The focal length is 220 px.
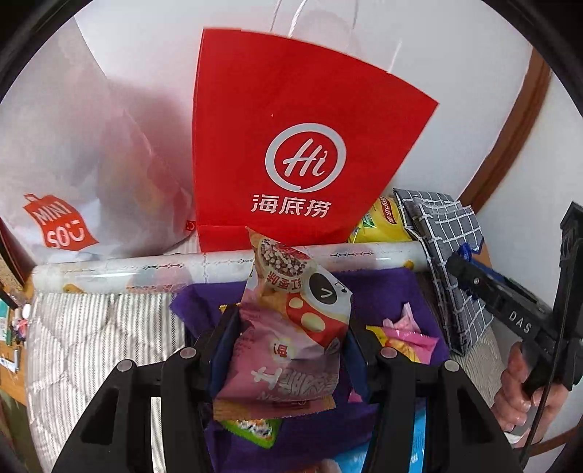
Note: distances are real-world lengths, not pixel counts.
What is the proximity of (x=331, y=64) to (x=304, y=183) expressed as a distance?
0.434 feet

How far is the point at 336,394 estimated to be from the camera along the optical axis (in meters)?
0.219

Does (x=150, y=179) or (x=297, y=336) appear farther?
(x=150, y=179)

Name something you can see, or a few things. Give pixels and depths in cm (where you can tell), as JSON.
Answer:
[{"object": "white roll", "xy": [146, 269], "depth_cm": 20.9}, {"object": "purple fabric box", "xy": [408, 291], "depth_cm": 31.1}, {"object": "pink snack bag", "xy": [288, 346], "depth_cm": 8.4}, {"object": "green packet", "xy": [251, 429], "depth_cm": 15.6}, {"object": "white plastic bag", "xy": [73, 175]}]

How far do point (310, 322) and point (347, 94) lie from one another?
18.4cm

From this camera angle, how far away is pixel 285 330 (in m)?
0.088

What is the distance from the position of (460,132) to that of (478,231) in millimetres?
241

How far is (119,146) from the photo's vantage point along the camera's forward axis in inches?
5.77

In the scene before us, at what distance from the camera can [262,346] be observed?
8.6cm

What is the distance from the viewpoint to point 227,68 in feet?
0.398

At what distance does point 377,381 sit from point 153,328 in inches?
9.74

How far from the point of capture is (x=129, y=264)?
20.5 centimetres

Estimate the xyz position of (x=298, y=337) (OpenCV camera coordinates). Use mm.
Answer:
(5, 34, 86)

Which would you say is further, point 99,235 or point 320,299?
point 99,235

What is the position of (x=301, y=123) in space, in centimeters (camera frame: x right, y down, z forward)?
(1.2, -11.6, 17.7)

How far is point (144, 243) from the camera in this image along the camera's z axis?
224 millimetres

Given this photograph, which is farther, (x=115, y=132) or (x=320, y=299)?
(x=115, y=132)

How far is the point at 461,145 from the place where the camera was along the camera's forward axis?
360 mm
